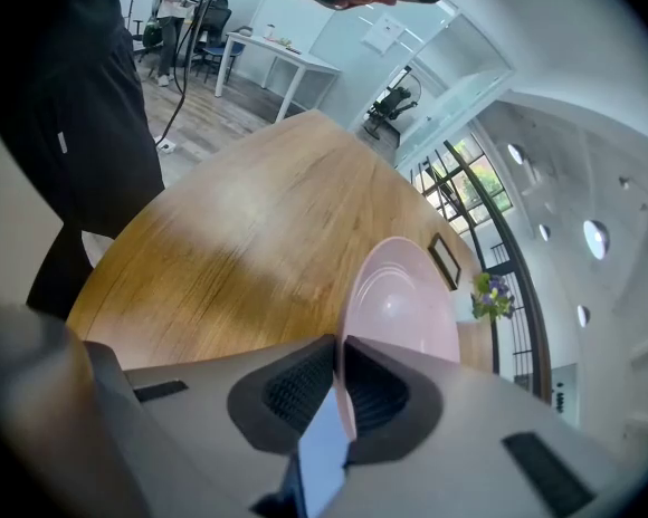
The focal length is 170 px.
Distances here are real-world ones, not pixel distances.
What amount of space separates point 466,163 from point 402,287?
1.978 m

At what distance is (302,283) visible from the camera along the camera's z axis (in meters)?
0.216

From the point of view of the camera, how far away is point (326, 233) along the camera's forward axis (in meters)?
0.265

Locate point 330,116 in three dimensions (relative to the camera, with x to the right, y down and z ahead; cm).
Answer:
(4.8, -204.0, 199.6)

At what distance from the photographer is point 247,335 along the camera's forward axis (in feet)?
0.540

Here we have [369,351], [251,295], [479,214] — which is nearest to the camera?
[369,351]

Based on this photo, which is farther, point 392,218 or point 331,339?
point 392,218

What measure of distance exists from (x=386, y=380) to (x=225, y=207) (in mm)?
244

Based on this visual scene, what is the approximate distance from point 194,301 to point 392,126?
5.525m

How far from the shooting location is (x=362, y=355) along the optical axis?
0.084 m

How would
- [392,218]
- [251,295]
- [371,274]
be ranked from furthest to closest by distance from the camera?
[392,218] > [251,295] > [371,274]

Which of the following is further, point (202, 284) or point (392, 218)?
point (392, 218)

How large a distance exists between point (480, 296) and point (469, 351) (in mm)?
205

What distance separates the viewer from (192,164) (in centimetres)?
97.2

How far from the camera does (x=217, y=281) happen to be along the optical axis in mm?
170

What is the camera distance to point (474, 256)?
0.645m

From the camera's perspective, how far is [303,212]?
25.9 cm

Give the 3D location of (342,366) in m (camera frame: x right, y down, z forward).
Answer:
(0.011, 0.071, 0.099)

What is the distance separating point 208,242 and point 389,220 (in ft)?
1.140

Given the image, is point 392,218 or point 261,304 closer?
point 261,304

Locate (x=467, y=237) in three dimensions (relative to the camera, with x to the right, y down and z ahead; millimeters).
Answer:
(4774, -728, 4500)

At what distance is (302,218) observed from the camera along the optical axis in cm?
25.5

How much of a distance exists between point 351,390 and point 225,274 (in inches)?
6.57
